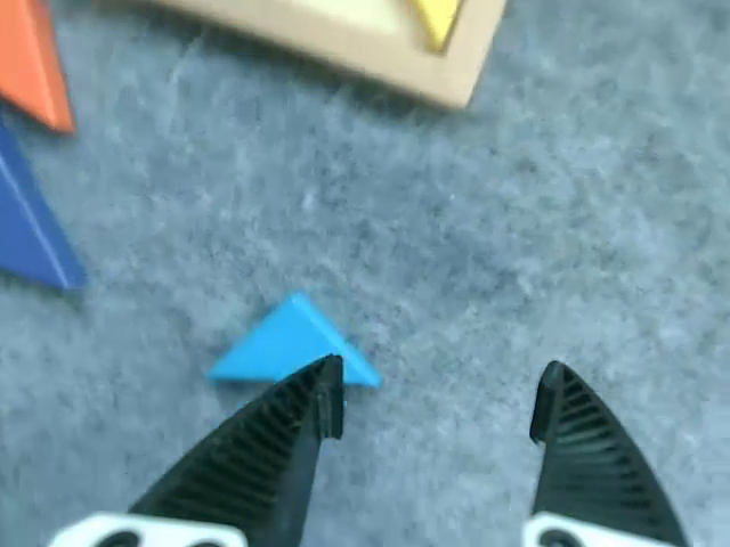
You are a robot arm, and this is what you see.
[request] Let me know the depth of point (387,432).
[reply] Estimated at 14.8 centimetres.
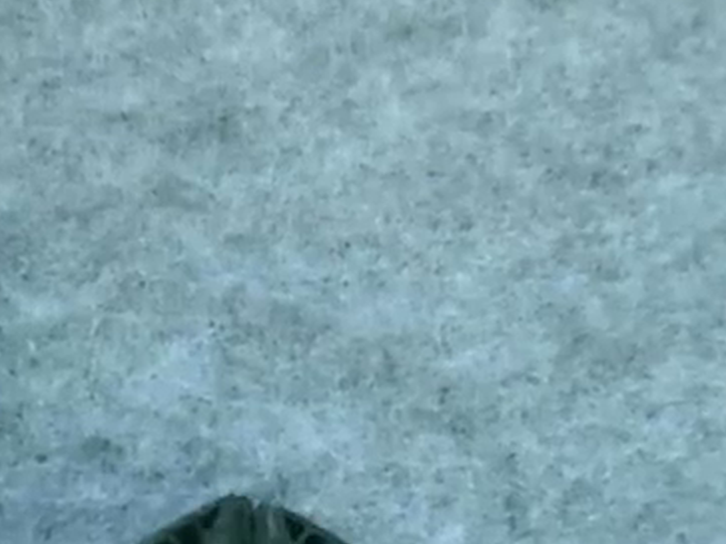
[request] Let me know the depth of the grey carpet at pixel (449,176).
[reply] Estimated at 15.7 centimetres.
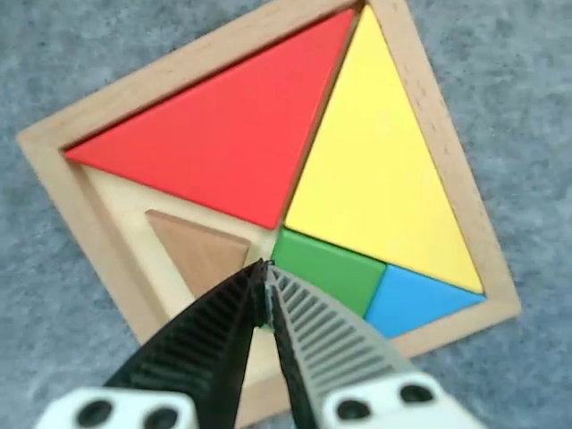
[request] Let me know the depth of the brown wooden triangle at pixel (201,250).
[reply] Estimated at 12.9 centimetres.
